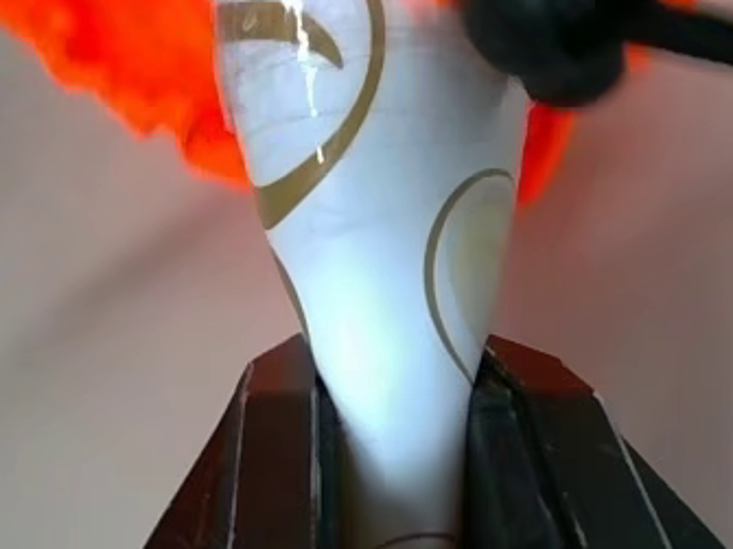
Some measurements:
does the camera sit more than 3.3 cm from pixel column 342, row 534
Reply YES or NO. YES
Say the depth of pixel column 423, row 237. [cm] ~7.1 cm
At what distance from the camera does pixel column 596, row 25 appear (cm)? ~6.2 cm
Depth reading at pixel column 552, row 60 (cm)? ~6.3 cm
